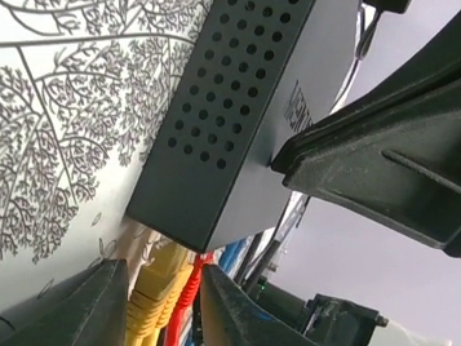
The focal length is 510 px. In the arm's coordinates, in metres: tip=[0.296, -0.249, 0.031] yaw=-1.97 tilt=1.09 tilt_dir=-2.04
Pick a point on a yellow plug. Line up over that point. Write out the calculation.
Yellow plug: at (147, 293)
Going straight down, the gripper lands at: (157, 270)
Error right in the picture ≈ -0.004 m
Error up in the picture ≈ -0.009 m
Picture right, in the arm's axes = (cos(yaw), sin(yaw)) = (cos(-1.97), sin(-1.97)) = (-0.389, -0.921)
Picture up, in the arm's axes = (-sin(yaw), cos(yaw)) = (0.921, -0.389)
Move = error right * picture right + error up * picture up = -0.004 * (-0.389, -0.921) + (-0.009) * (0.921, -0.389) = (-0.007, 0.007) m
Target = tip + move = (0.296, -0.249) + (-0.007, 0.007) = (0.289, -0.242) m
Length of the move = sqrt((-0.007)^2 + 0.007^2) = 0.010 m
Lined up to begin with (within 0.02 m)? 0.010 < 0.02, so yes
